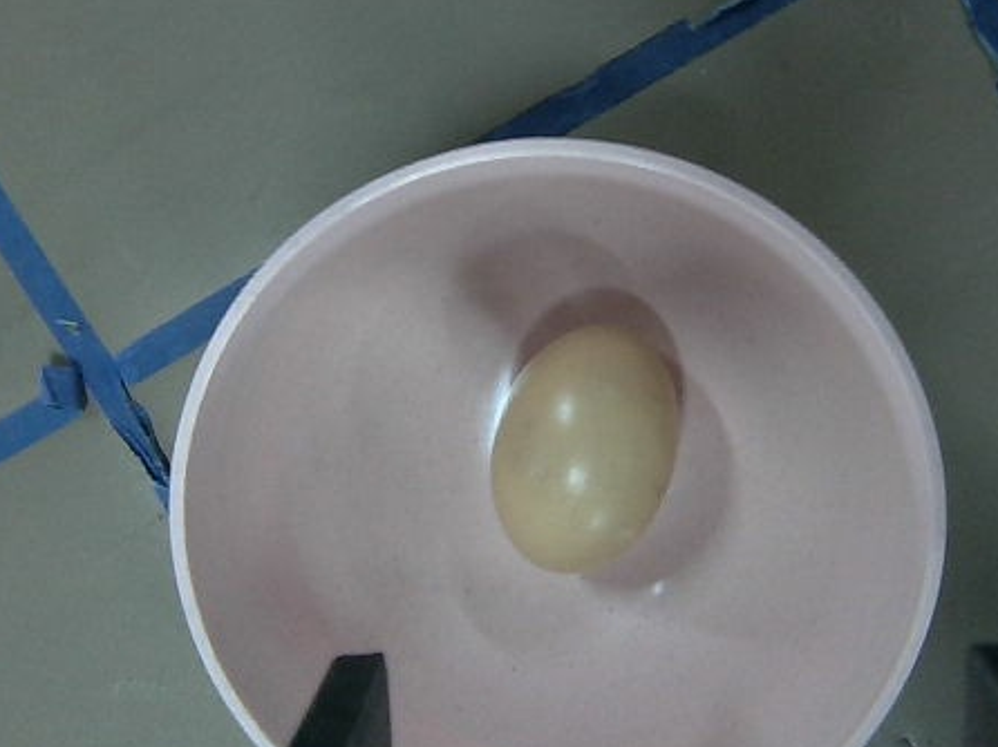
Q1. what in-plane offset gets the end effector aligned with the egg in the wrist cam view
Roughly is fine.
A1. 1 inch left, 1 inch up

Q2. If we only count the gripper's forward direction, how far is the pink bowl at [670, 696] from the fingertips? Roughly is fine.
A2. 3 inches

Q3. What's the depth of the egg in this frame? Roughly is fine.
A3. 9 inches

